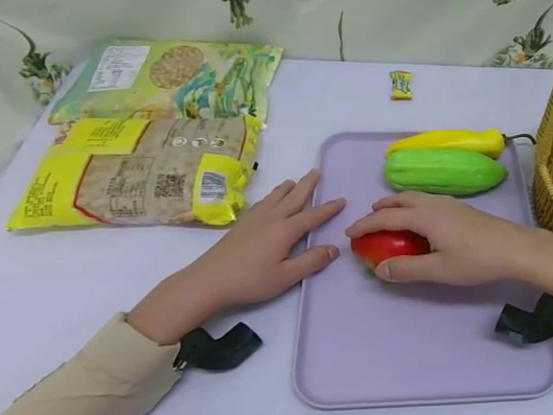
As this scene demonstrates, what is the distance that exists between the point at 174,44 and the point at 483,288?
0.48m

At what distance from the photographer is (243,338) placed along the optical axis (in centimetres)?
44.6

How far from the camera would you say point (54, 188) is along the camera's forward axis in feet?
1.80

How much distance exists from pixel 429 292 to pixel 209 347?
7.12 inches

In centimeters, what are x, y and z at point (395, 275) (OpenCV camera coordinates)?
(9.2, 6.2, 40.4)

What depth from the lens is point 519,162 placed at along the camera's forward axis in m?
0.50

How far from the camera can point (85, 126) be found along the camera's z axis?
1.931 ft

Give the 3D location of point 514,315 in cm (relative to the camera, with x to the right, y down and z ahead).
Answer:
(18.5, 9.9, 38.0)

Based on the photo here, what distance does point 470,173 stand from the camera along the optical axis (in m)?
0.46

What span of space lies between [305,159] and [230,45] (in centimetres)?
20.0

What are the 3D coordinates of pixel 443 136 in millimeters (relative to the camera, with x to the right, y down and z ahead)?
(169, -81, 508)

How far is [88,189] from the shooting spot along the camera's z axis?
1.772 ft

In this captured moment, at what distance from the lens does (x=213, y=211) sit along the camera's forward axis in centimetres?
51.3

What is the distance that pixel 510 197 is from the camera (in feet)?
1.57

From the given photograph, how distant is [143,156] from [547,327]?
1.346 feet

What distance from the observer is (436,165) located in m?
0.47
